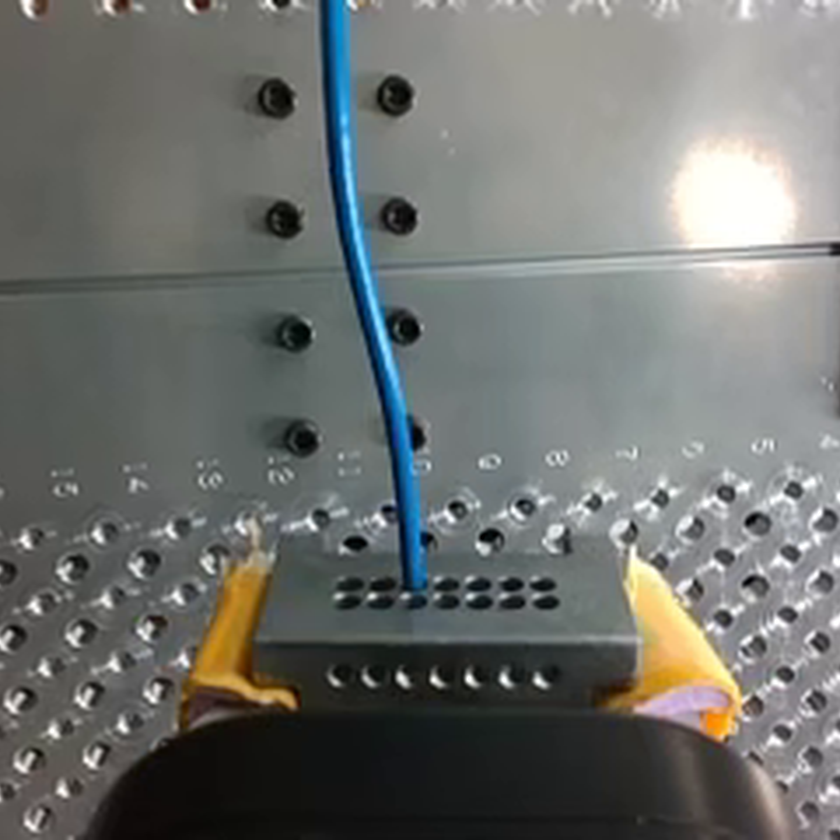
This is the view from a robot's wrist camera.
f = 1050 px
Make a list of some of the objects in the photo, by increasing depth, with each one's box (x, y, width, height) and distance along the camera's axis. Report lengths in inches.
black socket screw: [256, 77, 42, 42], 10.8 in
black socket screw: [374, 74, 42, 42], 10.8 in
black socket screw: [262, 200, 42, 38], 11.1 in
black socket screw: [378, 196, 42, 38], 11.1 in
black socket screw: [273, 315, 42, 39], 11.4 in
black socket screw: [385, 308, 39, 38], 11.4 in
black socket screw: [284, 420, 38, 38], 11.7 in

